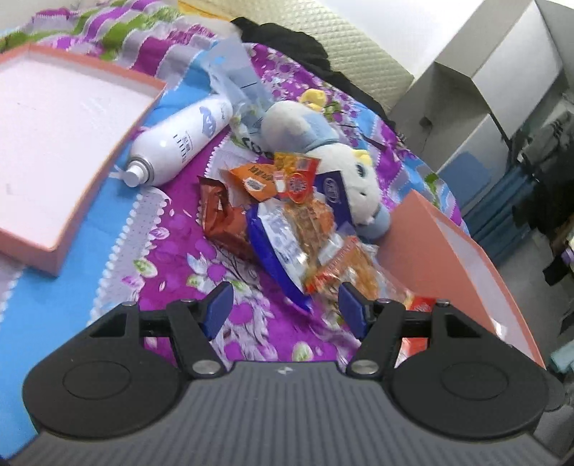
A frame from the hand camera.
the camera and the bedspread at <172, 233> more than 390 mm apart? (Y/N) N
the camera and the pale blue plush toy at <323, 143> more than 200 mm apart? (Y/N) Y
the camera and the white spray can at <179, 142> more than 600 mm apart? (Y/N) N
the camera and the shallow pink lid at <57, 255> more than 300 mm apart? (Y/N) N
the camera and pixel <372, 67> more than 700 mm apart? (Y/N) Y
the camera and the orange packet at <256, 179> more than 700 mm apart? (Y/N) N
